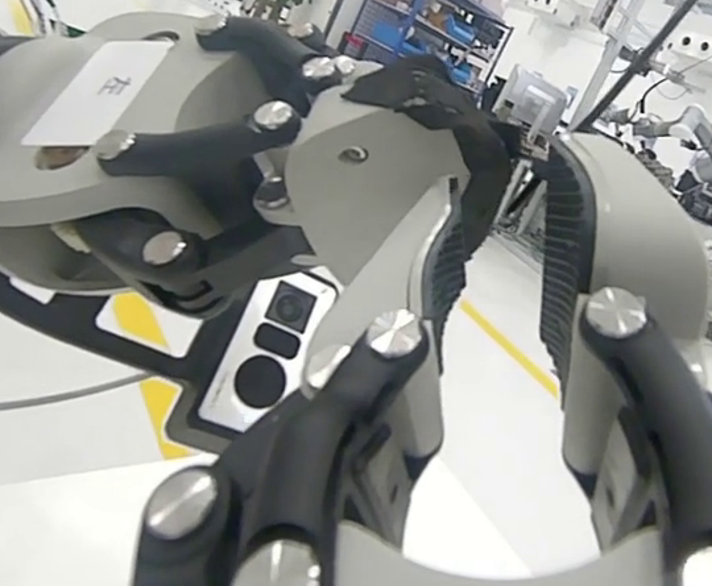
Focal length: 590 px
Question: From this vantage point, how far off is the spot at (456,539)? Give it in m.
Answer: 0.507

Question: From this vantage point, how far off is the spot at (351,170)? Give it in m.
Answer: 0.125

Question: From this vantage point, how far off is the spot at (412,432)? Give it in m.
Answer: 0.090

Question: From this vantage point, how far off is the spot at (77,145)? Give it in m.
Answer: 0.142

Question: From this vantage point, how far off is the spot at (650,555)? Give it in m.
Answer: 0.061

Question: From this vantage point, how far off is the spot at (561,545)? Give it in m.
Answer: 1.653

